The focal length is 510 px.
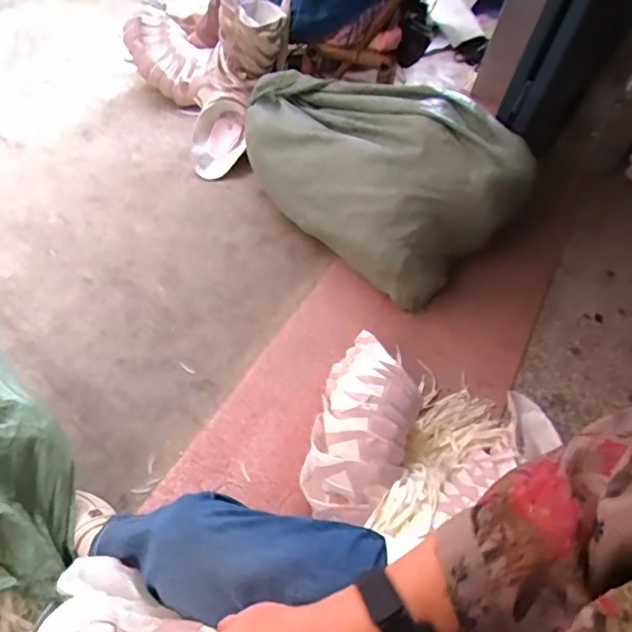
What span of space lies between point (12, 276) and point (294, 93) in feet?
2.734

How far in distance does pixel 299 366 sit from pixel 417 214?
1.379 feet

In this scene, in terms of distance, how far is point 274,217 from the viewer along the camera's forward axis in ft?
4.532

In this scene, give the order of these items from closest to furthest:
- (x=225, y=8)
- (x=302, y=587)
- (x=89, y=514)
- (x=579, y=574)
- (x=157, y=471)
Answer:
(x=579, y=574)
(x=302, y=587)
(x=89, y=514)
(x=157, y=471)
(x=225, y=8)

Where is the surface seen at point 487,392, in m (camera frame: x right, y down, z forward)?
(0.374, 0.168, 1.109)

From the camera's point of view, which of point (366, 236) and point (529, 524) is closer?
point (529, 524)

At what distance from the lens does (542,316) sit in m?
1.258

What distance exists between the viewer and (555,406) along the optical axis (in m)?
1.120

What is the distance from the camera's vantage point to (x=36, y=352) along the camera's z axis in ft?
3.556

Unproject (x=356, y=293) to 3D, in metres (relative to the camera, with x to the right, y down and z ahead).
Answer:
(0.098, -0.055, 1.227)

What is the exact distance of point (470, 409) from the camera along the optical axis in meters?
1.086

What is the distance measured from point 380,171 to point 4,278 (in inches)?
36.12

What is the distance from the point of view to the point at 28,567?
27.62 inches

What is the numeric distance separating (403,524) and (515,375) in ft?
1.736

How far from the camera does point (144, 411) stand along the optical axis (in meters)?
1.004

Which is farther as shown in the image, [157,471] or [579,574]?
[157,471]

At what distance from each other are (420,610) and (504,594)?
5.1 centimetres

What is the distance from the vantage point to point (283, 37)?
1522 mm

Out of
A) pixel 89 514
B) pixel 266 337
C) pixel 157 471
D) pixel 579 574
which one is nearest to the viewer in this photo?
pixel 579 574

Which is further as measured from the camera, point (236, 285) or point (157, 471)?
point (236, 285)

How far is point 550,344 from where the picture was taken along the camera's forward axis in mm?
1239

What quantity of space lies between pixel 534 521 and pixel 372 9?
5.143ft

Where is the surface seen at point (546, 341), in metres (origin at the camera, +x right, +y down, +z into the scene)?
(0.564, 0.063, 1.240)
